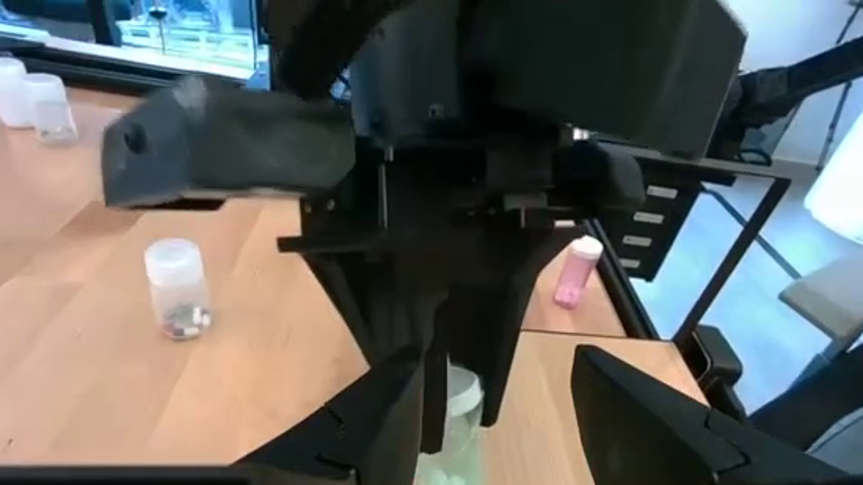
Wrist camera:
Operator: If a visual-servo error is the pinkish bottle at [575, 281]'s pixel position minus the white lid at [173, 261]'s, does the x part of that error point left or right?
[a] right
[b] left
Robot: a
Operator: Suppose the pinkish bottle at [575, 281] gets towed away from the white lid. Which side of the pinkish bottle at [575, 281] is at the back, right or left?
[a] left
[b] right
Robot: a
